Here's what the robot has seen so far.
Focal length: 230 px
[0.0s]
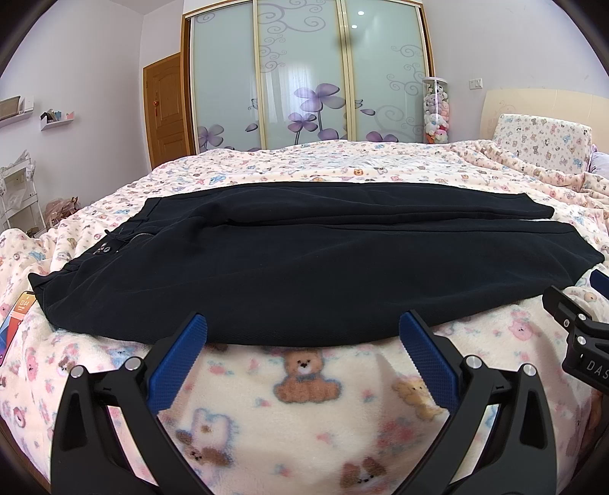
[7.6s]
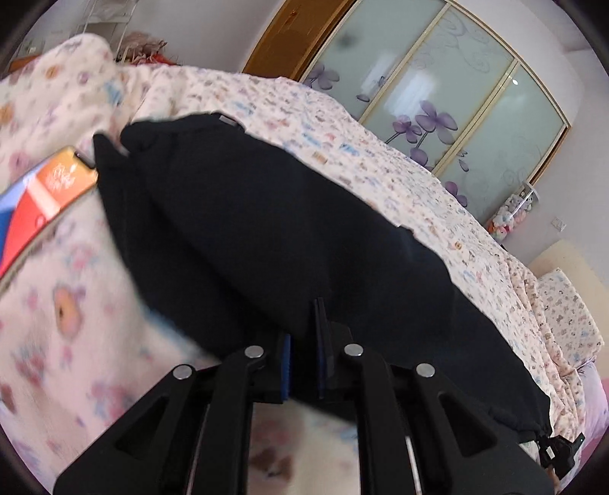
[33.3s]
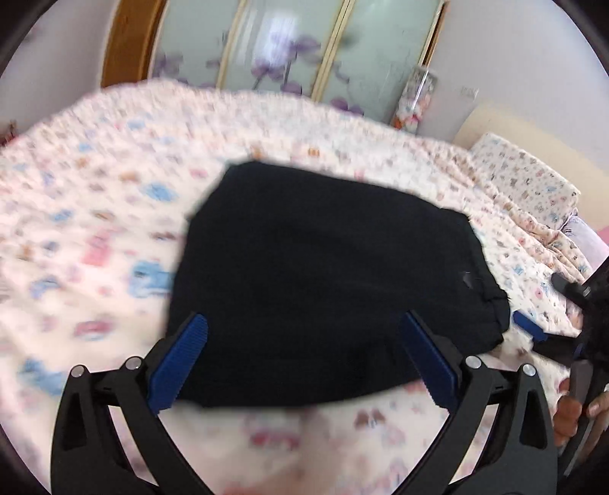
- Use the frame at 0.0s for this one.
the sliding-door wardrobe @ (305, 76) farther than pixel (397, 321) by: 1617mm.
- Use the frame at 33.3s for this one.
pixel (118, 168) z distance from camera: 215mm.
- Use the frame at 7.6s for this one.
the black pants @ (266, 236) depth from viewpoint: 139mm.
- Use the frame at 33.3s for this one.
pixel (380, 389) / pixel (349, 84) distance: 2193mm.
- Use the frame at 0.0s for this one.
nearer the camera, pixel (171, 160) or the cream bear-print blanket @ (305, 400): The cream bear-print blanket @ (305, 400).
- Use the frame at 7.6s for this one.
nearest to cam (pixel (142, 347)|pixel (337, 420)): Pixel (142, 347).
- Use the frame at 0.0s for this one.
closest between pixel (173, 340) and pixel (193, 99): Pixel (173, 340).
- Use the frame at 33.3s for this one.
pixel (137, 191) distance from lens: 195mm.
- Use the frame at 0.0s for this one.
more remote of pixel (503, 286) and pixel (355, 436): Pixel (503, 286).
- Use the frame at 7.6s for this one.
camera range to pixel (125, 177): 122mm.
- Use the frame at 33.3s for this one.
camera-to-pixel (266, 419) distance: 96mm.
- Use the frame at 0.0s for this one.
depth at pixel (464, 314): 134mm.
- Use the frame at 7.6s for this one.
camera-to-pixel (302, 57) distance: 1697mm.
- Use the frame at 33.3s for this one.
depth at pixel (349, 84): 1654mm.
